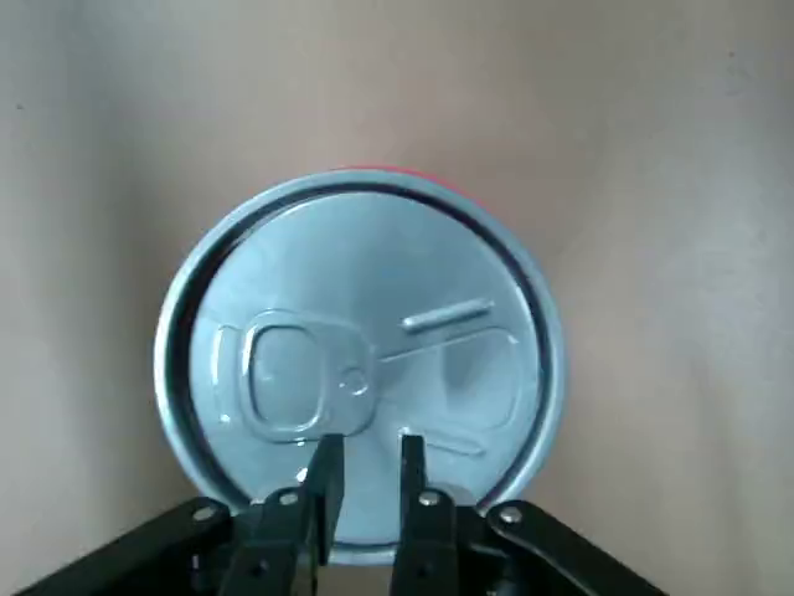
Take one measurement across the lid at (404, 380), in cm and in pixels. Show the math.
Physical size ≈ 16.3 cm
Edges: (182, 267), (545, 452)
Size in the image = √((545 - 182)² + (452 - 267)²) = 407 px
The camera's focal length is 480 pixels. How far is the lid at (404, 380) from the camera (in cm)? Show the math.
Distance from the camera = focal length × physical size / size in the image = 480 × 16.3 / 407 = 19.2 cm
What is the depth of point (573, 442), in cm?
41.0
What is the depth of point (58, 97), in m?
0.38
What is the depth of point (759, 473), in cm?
41.1
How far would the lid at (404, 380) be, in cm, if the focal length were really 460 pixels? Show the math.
Distance from the camera = focal length × physical size / size in the image = 460 × 16.3 / 407 = 18.4 cm
